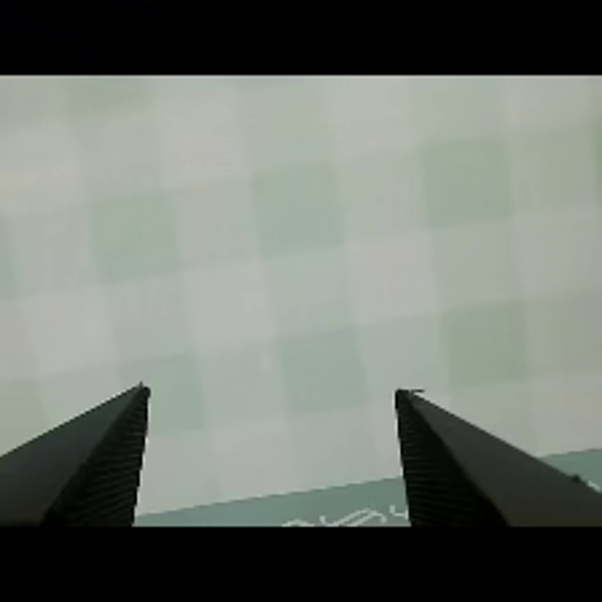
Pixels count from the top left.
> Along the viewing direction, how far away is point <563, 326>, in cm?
30.1
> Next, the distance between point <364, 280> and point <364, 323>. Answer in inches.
0.8
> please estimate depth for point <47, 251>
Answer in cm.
30.6
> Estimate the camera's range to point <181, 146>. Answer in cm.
29.8
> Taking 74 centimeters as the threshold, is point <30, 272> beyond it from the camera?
No.
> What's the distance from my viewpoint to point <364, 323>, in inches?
12.0
